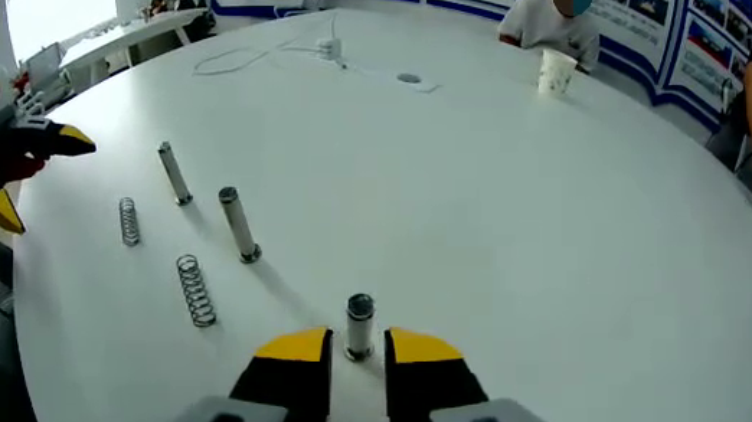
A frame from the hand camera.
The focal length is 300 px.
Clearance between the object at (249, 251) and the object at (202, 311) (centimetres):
2.9
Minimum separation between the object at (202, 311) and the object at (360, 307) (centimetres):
8.1
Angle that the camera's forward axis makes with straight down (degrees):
45
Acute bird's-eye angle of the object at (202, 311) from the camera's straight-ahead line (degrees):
40
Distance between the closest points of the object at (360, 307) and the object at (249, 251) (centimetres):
8.7
